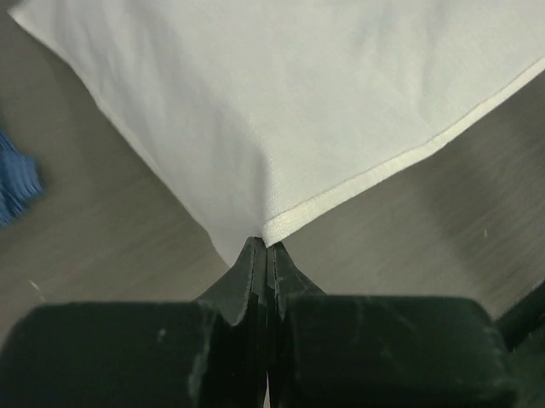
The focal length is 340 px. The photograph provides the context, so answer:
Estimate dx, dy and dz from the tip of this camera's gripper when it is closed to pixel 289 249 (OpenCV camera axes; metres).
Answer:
(0.023, 0.034, 0.249)

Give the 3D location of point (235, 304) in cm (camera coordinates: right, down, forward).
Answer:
(-0.9, 2.3, 7.7)

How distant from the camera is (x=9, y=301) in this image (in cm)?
34.4

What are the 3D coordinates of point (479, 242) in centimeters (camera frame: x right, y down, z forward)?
(27.2, 4.9, 43.9)

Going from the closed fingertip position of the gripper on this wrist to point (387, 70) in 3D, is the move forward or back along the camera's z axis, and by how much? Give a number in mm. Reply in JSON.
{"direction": "forward", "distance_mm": 154}

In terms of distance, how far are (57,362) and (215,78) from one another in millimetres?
275

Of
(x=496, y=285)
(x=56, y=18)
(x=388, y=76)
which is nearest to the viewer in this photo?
(x=388, y=76)

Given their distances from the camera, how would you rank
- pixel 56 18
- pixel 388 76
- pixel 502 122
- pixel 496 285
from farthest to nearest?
1. pixel 502 122
2. pixel 496 285
3. pixel 56 18
4. pixel 388 76

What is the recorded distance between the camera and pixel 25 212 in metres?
0.359

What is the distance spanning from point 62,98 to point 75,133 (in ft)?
0.148

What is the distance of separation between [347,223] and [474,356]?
0.390 m

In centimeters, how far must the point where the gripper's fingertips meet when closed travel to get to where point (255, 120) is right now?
14.4

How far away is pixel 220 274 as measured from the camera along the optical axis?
382mm

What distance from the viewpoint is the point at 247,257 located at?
118 millimetres

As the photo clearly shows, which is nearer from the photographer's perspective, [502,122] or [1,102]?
[1,102]

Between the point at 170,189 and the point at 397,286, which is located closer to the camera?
the point at 170,189

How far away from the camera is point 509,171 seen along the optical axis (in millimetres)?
464

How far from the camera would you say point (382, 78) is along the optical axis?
0.987 ft

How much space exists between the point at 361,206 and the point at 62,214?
34.7 cm

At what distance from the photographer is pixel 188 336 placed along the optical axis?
0.032 m

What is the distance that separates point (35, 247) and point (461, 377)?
1.397 ft

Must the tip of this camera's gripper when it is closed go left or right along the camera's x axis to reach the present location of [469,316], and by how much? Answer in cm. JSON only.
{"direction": "right", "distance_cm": 2.3}

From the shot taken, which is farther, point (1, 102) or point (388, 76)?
point (1, 102)

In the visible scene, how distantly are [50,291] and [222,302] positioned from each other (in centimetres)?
35.9

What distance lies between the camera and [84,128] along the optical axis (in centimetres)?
38.3

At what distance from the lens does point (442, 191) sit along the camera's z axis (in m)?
0.442

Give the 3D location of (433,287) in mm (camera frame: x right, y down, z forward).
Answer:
(201, 103, 419)
